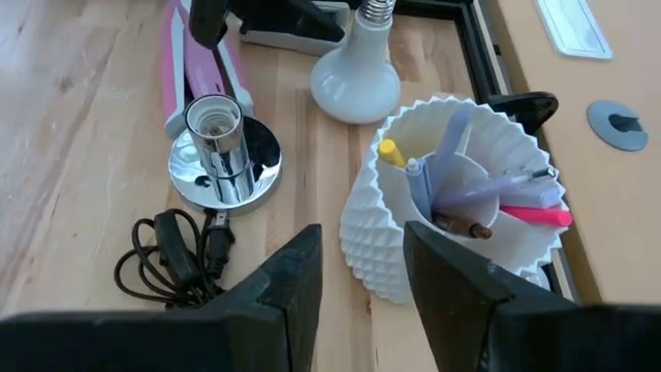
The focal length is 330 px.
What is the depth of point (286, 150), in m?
0.323
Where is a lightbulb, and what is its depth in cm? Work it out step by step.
Pixel: (354, 79)
Edges: (317, 62), (387, 62)
Apparent size = 387 - 317 = 70 px
Real size: about 7.0 cm
Depth = focal length * real size / apparent size = 330 * 7.0 / 70 = 33.0 cm
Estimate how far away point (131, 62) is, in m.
0.341
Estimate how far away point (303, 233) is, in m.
0.096
